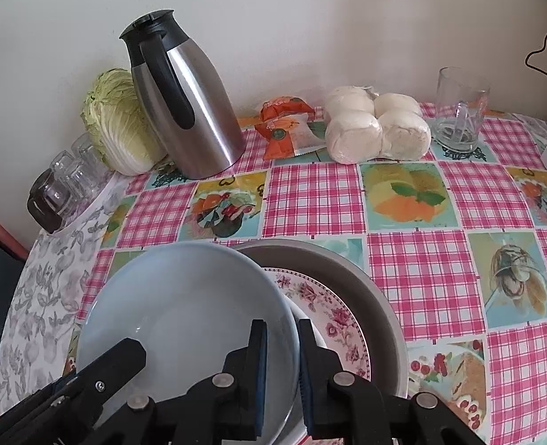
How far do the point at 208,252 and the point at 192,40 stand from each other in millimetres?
343

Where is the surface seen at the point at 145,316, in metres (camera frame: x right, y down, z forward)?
(-0.076, 0.054, 0.142)

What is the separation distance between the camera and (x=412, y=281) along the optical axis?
0.251 meters

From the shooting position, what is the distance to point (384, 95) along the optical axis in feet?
1.146

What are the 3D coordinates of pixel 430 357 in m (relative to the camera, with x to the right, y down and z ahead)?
(0.148, 0.121, 0.200)

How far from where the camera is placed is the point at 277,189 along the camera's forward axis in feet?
1.224

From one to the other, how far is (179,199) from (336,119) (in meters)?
0.265

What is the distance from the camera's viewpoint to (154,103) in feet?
1.115

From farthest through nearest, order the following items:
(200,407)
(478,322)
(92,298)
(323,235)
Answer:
(92,298) > (323,235) > (478,322) > (200,407)

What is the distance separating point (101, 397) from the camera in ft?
0.280

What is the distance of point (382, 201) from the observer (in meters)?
0.318

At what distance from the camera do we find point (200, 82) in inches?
13.22

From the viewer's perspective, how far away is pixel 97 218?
1.520ft

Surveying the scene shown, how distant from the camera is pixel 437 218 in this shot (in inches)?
11.21

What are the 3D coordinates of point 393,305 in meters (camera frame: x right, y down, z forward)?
(0.119, 0.080, 0.242)

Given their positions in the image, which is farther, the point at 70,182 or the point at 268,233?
the point at 70,182

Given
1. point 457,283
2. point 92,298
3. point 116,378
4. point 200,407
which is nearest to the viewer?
point 200,407

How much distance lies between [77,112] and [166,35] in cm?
44.1

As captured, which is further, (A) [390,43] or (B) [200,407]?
(A) [390,43]

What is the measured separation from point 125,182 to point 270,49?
390 mm

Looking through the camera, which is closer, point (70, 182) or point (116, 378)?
point (116, 378)

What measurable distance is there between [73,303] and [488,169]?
2.263 ft

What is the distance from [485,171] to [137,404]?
456 millimetres
